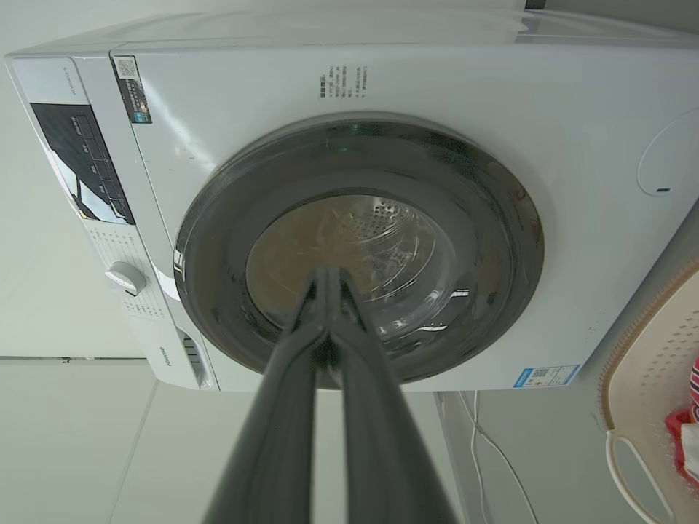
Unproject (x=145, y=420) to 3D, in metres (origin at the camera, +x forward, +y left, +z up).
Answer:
(1.335, 0.796, -0.617)

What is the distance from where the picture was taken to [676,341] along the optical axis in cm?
45.3

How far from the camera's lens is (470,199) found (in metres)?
0.412

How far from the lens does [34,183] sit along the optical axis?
3.544 ft

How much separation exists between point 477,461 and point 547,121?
1269mm

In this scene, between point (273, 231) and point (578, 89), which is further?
point (273, 231)

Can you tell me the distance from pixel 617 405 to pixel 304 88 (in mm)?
557

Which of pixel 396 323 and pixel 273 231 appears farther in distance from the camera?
pixel 396 323

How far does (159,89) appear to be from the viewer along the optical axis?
34.7cm

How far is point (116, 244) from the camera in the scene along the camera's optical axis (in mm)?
480

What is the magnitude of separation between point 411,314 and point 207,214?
15.07 inches

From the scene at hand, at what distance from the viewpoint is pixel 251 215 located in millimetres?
412

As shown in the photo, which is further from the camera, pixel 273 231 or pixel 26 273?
pixel 26 273

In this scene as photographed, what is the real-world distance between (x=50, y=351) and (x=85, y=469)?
0.762 m

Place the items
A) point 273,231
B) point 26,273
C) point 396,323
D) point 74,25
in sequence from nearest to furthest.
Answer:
point 273,231 < point 396,323 < point 74,25 < point 26,273

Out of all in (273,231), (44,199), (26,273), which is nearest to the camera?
(273,231)

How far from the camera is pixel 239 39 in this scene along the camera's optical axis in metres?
0.359

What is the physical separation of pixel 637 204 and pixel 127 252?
2.260ft

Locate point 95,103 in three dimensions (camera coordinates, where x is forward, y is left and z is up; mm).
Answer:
(358, 272, 170)

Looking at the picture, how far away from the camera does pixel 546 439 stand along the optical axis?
896 mm

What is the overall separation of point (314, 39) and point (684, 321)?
520mm

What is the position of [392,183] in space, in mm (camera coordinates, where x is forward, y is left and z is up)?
(401, -45, 87)

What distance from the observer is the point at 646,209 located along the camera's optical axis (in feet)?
1.597
